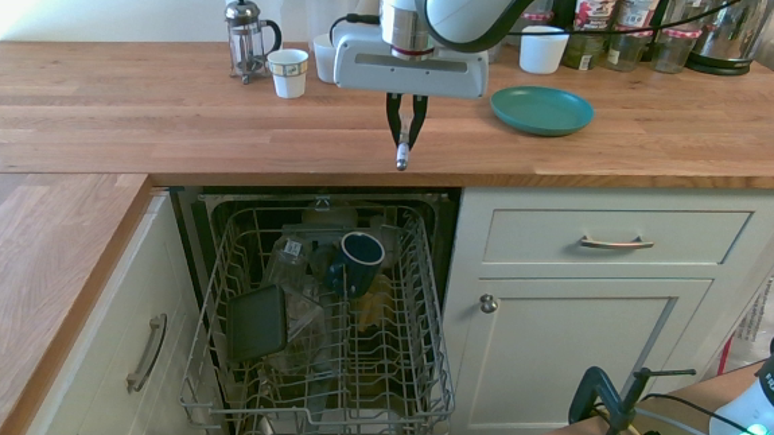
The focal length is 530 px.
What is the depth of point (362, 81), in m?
0.699
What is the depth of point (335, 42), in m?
0.681
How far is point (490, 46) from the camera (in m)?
0.504
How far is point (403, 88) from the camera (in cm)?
69.6
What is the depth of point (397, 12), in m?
0.602
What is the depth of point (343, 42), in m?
0.665
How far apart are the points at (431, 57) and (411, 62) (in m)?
0.027
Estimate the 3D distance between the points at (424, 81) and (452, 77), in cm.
3.6
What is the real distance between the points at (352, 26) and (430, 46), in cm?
10.6
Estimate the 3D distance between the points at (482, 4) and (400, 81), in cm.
22.8
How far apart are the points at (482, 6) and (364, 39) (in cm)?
21.6
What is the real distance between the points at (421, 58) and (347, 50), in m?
0.093
